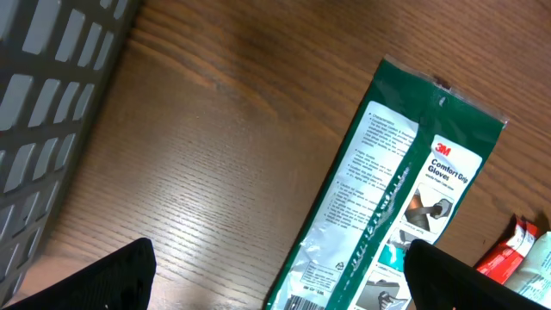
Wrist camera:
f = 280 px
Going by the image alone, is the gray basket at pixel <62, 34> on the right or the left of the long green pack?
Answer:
left
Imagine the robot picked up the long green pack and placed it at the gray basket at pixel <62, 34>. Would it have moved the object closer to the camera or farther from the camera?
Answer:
closer
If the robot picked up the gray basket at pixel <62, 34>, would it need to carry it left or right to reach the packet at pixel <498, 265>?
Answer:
right
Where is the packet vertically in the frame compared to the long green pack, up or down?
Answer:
down
